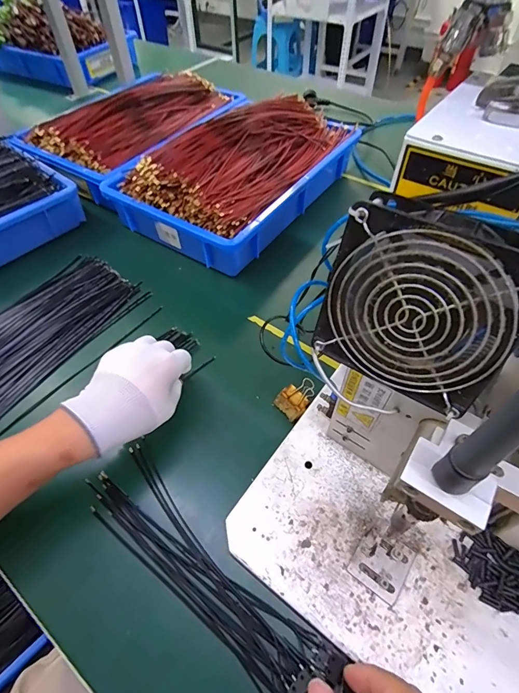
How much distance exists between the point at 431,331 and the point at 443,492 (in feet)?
0.336

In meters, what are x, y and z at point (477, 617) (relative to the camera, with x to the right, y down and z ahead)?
(0.180, 0.224, 0.302)

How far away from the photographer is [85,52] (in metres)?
1.074

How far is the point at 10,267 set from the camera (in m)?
0.607

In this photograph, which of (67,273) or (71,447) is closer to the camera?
(71,447)

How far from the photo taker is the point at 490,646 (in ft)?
0.950

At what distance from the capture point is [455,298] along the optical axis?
21.8cm

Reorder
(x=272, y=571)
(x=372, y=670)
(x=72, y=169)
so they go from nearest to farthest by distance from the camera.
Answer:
1. (x=372, y=670)
2. (x=272, y=571)
3. (x=72, y=169)

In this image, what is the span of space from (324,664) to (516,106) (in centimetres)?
44.4

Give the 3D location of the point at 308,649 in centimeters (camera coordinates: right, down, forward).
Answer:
(4.0, 24.8, 30.0)

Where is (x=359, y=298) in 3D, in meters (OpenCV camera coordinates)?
(0.069, -0.033, 0.253)

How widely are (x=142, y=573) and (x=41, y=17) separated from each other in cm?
143.2

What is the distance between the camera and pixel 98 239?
2.147 ft

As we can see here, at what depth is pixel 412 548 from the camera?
333 mm

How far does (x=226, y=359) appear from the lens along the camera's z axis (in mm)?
498

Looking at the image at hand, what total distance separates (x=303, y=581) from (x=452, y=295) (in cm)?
26.8

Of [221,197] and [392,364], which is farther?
[221,197]

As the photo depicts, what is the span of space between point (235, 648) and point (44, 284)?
21.53 inches

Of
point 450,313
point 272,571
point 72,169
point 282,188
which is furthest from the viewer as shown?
point 72,169

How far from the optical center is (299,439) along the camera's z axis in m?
0.401

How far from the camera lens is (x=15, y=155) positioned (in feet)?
2.054

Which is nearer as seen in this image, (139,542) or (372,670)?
(372,670)

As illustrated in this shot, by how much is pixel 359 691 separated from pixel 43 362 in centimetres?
48.2
